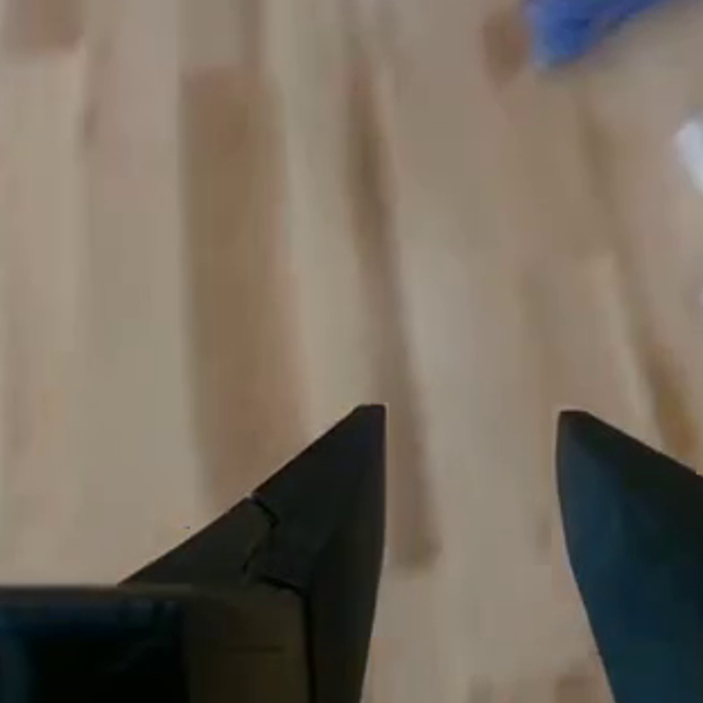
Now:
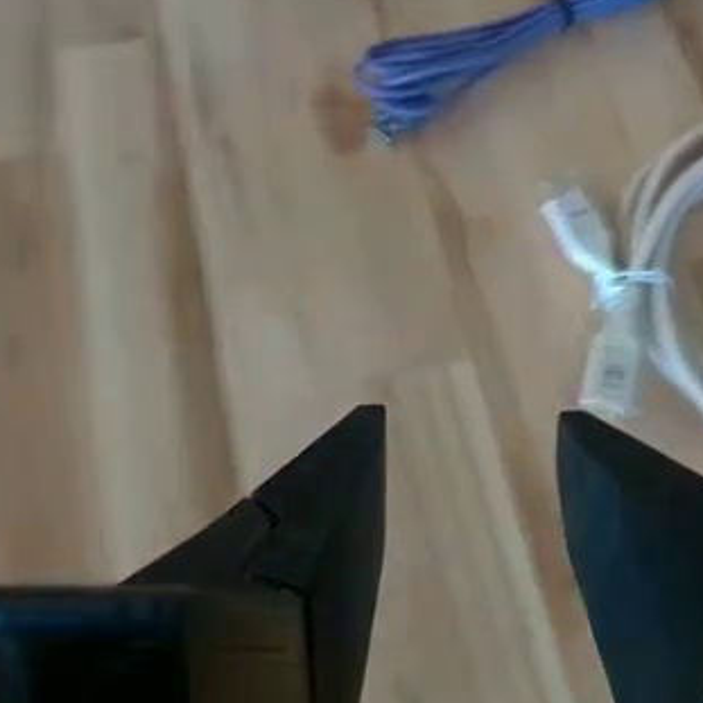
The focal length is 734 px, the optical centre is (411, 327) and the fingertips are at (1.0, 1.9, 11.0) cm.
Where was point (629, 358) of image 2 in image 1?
out of view
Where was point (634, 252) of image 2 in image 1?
out of view
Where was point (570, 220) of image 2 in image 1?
out of view
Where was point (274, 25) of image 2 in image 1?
out of view
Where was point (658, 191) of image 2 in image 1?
out of view
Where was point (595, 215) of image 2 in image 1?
out of view
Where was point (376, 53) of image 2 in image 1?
out of view
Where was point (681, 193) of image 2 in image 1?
out of view
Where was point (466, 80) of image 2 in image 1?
[620, 14]
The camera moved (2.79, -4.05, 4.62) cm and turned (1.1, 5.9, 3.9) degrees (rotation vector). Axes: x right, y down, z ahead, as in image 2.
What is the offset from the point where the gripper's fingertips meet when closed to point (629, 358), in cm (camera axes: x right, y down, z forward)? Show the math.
In image 1: out of view, so can't triangulate
Depth by eye ~ 25.4 cm
Right of the camera = (x - centre x) * depth / focal length = (629 - 411) * 25.4 / 734 = 7.5 cm
Down from the camera = (y - centre y) * depth / focal length = (358 - 327) * 25.4 / 734 = 1.1 cm
From the fingertips = (right, down, depth) - fingertips = (7.5, 1.1, 25.4) - (1.0, 1.9, 11.0) = (6.5, -0.8, 14.4) cm
Between the fingers? no
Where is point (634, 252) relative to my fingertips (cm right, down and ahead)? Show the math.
In image 1: out of view, so can't triangulate
Depth by eye ~ 27.9 cm
Right of the camera = (x - centre x) * depth / focal length = (634 - 411) * 27.9 / 734 = 8.5 cm
Down from the camera = (y - centre y) * depth / focal length = (252 - 327) * 27.9 / 734 = -2.9 cm
From the fingertips = (right, down, depth) - fingertips = (8.5, -2.9, 27.9) - (1.0, 1.9, 11.0) = (7.5, -4.8, 16.9) cm
Between the fingers? no
